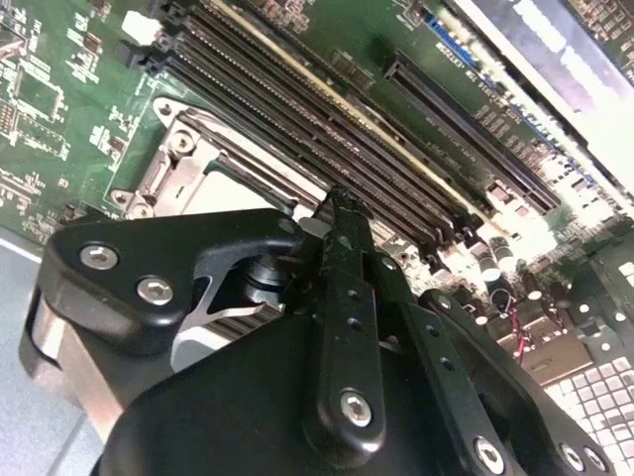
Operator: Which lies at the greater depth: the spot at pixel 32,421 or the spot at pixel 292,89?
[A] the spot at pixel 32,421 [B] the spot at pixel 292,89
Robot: A
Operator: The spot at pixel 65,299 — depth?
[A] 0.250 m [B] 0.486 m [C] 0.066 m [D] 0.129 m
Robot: C
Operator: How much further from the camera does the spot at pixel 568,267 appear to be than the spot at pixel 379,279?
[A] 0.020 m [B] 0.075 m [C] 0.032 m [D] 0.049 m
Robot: B
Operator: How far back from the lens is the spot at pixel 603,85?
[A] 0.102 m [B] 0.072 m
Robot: B
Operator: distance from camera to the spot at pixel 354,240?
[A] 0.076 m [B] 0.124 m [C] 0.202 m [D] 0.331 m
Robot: B
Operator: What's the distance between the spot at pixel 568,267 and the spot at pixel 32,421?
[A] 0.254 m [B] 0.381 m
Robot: A
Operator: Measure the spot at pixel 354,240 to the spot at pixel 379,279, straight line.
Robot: 0.017 m
